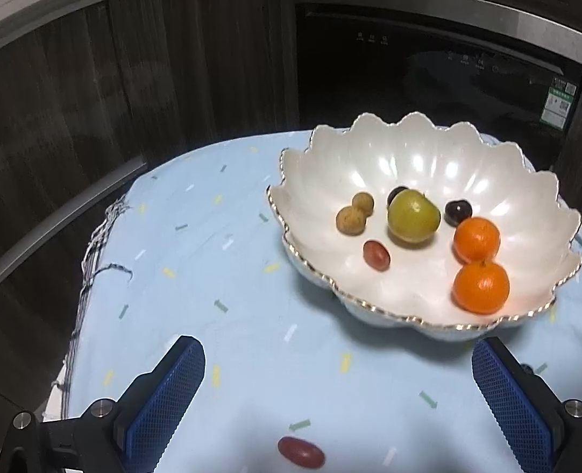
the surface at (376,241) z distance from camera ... 28 centimetres
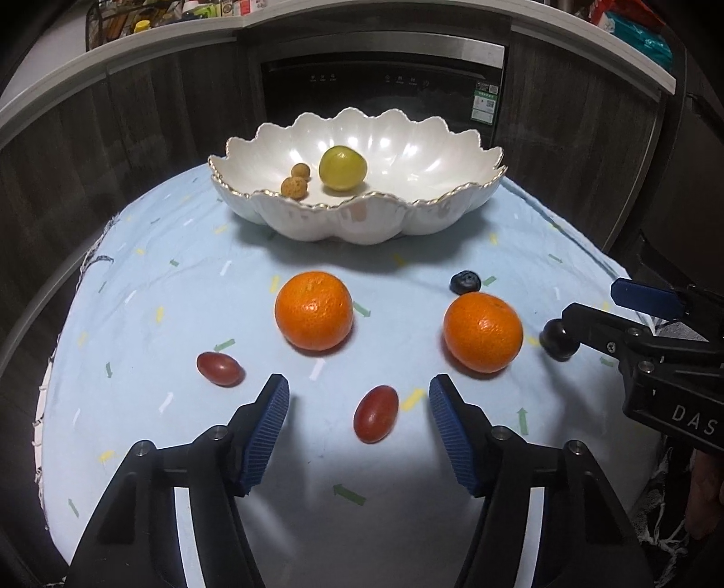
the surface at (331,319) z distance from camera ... 14 centimetres
